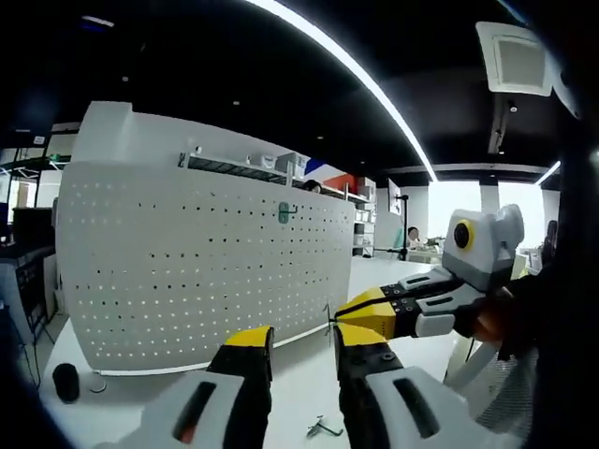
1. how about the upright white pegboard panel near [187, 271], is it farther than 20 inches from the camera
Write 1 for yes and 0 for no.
0
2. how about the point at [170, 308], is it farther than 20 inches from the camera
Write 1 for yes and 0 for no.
0
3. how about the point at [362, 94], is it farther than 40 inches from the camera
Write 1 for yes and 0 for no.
1
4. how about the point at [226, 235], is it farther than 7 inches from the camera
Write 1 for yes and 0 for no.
1
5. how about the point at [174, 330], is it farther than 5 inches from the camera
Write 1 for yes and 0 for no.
1
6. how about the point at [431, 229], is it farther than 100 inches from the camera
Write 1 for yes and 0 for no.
1
